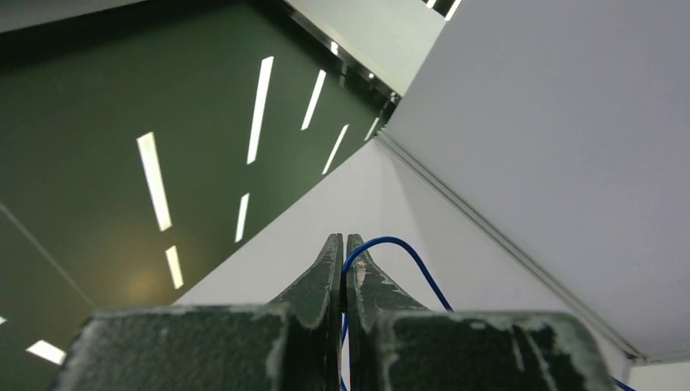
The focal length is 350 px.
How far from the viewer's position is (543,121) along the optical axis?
782mm

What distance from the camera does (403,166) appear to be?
1.08m

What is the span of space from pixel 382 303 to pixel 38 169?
63.84 inches

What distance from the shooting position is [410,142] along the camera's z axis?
105.7cm

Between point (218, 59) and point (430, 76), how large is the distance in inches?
53.13

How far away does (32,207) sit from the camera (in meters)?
1.27

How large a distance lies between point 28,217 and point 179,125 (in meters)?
0.73

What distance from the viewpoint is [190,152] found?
192.4 cm

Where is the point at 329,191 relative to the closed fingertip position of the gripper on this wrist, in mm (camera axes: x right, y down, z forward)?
(-56, -31, 802)

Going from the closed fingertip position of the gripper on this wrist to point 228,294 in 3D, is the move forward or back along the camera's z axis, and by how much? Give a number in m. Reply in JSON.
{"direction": "forward", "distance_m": 0.594}

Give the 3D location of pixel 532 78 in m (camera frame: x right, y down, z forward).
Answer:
(0.388, -0.251, 0.745)

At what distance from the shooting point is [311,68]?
2.66 m

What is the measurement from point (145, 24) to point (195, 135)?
61.2 centimetres

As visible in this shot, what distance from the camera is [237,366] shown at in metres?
0.03

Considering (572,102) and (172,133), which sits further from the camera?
(172,133)

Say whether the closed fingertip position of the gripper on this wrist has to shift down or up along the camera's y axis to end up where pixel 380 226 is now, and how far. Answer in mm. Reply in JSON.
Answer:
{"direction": "down", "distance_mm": 62}

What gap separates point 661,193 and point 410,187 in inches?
22.28

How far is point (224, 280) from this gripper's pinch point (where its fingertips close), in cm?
68.6

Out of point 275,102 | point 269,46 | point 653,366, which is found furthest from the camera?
point 275,102

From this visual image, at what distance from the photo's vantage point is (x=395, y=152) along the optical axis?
109.3cm

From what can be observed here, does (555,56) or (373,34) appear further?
(373,34)

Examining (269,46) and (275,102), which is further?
(275,102)

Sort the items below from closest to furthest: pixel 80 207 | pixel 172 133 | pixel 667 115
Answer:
1. pixel 667 115
2. pixel 80 207
3. pixel 172 133

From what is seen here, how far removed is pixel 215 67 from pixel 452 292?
1.62 metres

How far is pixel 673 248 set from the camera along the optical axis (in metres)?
0.76

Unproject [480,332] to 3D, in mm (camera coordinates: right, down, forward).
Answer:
(12, 12, 32)

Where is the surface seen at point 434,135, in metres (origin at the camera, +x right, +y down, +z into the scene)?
(0.236, -0.171, 0.987)
